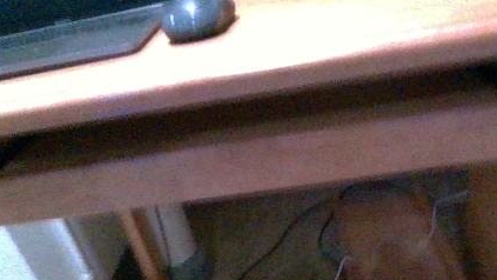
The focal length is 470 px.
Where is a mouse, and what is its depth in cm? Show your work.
Pixel: (196, 14)
Opposite edges: (162, 21), (234, 7)
Size in the image = sqrt((234 - 162)^2 + (21 - 7)^2) = 73 px
True size: about 6.9 cm
Depth = focal length * true size / size in the image = 470 * 6.9 / 73 = 44.4 cm
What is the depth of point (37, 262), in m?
0.875
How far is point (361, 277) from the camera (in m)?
0.994
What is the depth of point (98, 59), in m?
0.429
